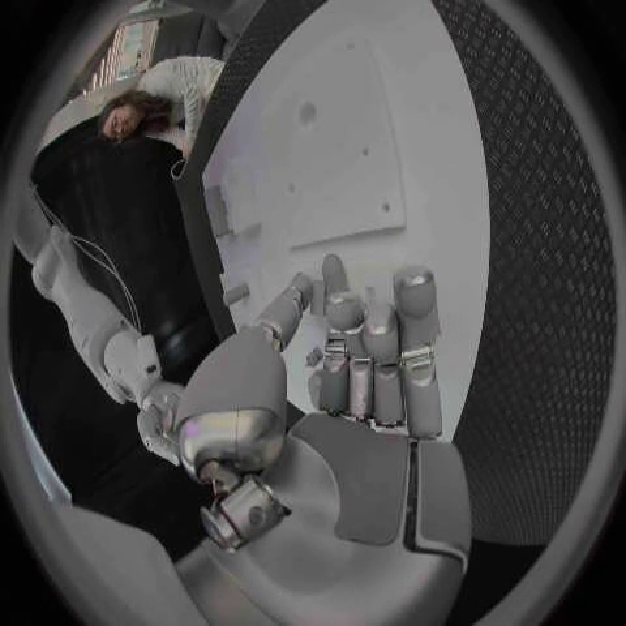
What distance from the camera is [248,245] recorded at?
0.223m

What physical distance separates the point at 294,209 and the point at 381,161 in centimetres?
8.2

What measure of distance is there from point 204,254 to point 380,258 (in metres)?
0.429

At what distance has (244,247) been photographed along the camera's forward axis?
9.10 inches

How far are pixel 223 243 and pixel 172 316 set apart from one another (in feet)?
2.098

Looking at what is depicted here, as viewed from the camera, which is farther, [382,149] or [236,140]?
[236,140]

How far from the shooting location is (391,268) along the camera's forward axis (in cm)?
10.7

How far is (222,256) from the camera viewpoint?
0.299 metres

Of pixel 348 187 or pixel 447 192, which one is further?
pixel 348 187

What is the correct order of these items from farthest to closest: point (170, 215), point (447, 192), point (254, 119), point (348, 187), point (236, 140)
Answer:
1. point (170, 215)
2. point (236, 140)
3. point (254, 119)
4. point (348, 187)
5. point (447, 192)

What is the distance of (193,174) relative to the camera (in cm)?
30.4

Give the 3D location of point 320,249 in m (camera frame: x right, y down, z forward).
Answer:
(0.004, -0.044, 0.150)

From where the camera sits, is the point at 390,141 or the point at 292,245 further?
the point at 292,245

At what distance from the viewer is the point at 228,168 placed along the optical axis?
0.166 m

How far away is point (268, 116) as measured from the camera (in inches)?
4.99

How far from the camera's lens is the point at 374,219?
4.04 inches

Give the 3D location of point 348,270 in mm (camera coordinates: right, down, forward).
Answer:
(24, -25, 129)

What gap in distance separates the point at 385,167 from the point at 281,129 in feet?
0.330

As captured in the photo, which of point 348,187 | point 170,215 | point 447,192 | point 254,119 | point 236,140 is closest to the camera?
point 447,192

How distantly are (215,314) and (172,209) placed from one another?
430 millimetres

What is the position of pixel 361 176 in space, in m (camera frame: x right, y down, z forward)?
(0.029, -0.069, 0.097)

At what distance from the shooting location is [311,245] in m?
0.154

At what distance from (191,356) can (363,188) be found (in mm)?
1006
